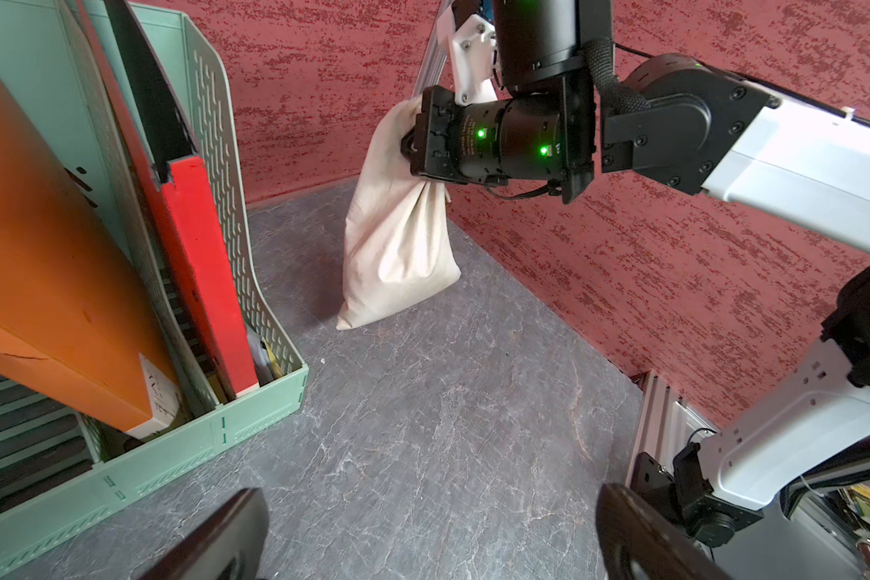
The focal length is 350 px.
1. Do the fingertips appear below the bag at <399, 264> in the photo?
yes
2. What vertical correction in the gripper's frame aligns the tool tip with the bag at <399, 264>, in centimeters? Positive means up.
-4.2
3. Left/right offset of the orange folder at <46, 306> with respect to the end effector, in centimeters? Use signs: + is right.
-21.4
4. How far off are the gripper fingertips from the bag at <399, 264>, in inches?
11.5
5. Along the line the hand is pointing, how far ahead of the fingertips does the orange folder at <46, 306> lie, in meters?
0.109
